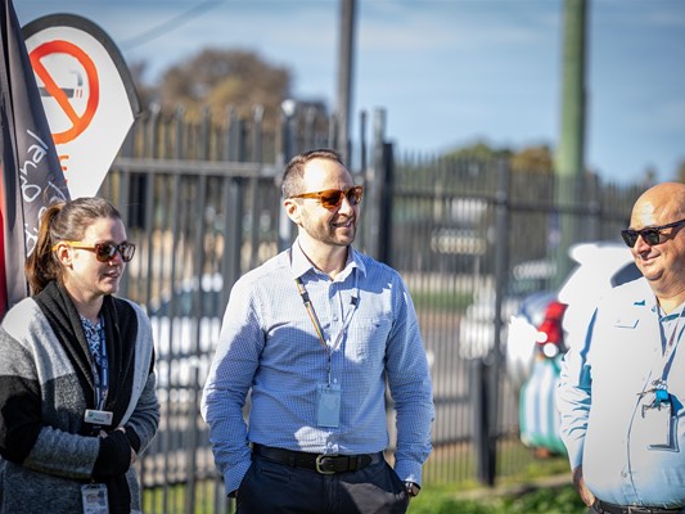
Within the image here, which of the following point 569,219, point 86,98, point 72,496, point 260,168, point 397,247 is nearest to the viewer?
point 72,496

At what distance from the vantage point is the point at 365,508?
8.06 meters

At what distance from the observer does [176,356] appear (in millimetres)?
13845

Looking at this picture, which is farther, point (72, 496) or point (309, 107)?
point (309, 107)

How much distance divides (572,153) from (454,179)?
8596 mm

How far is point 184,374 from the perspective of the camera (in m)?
14.3

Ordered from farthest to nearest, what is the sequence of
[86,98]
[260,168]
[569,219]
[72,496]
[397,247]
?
[569,219] → [397,247] → [260,168] → [86,98] → [72,496]

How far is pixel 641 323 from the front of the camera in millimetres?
8085

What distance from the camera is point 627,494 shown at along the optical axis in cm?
794

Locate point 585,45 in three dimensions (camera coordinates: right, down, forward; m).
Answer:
(2.96, -2.58, 27.52)

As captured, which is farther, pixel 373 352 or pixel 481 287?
pixel 481 287

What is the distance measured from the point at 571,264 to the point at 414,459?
46.9 feet

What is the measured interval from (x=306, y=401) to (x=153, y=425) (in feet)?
1.81

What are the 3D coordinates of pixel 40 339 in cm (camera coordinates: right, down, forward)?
(-97, 27, 725)

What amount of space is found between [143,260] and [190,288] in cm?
66

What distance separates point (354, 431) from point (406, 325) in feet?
1.86

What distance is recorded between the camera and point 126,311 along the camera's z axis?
797 centimetres

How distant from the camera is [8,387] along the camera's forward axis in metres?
7.15

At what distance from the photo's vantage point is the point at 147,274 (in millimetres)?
13461

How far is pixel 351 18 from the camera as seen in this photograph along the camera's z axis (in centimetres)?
2616

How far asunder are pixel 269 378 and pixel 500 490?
36.5 feet

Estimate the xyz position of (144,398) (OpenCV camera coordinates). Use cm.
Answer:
(-71, 51, 808)
